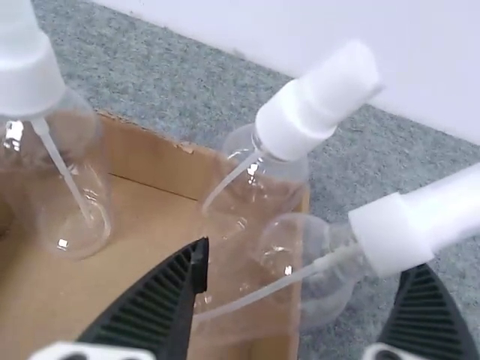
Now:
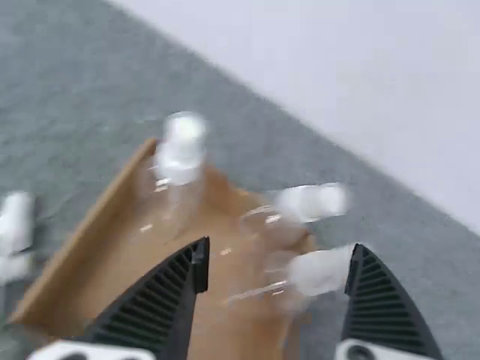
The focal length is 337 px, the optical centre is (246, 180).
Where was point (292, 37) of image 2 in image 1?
out of view
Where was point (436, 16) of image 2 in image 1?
out of view
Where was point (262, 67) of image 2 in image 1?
[234, 22]
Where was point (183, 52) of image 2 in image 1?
[137, 27]
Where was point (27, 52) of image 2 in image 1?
out of view
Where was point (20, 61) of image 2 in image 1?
out of view
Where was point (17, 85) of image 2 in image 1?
out of view
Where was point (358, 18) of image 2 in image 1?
out of view
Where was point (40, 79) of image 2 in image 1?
out of view
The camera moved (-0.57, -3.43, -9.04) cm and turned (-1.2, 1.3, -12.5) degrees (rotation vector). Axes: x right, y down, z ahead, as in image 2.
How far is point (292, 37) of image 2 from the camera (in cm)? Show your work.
Same point in image 1: out of view, so can't triangulate
Estimated depth ≈ 45.3 cm
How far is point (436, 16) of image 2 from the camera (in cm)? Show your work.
Same point in image 1: out of view, so can't triangulate
Estimated depth ≈ 37.1 cm
